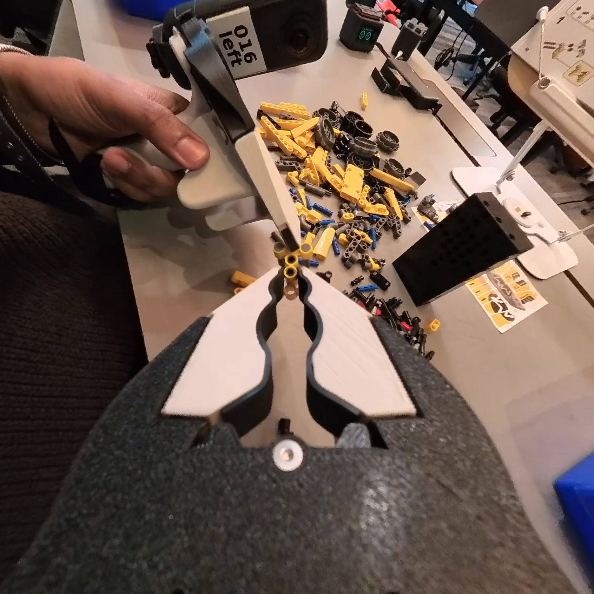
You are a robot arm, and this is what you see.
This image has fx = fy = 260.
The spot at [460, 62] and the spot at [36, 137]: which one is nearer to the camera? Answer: the spot at [36, 137]
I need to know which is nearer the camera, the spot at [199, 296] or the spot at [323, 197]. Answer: the spot at [199, 296]
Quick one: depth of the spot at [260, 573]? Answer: 3.9 cm
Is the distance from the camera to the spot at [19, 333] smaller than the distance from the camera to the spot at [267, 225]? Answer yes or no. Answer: yes
